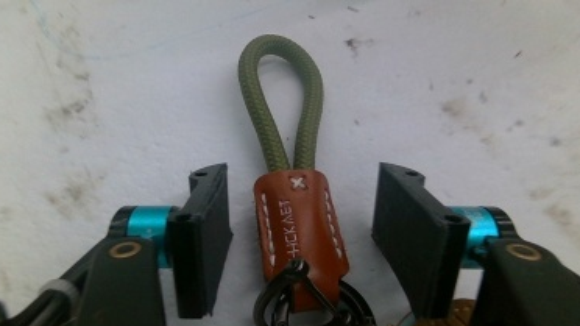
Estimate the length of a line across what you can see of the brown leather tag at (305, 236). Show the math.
Real span: about 2.2 cm
Edges: (261, 242), (339, 233)
Span in the image = sqrt((339 - 261)^2 + (242 - 233)^2) = 79 px
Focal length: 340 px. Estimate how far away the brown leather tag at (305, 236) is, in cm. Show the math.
Distance = focal length * real span / span in the image = 340 * 2.2 / 79 = 9.5 cm
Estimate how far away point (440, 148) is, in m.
0.125
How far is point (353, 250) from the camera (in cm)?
10.6
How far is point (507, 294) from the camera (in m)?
0.059
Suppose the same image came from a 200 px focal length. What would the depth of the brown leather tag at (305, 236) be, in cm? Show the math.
Distance = focal length * real span / span in the image = 200 * 2.2 / 79 = 5.6 cm
